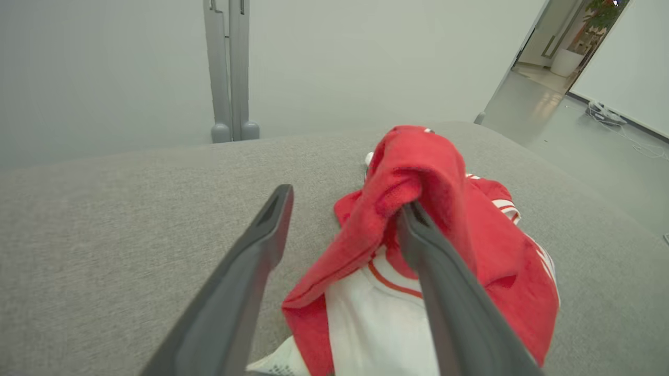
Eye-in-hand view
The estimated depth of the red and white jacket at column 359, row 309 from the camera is 14 cm.
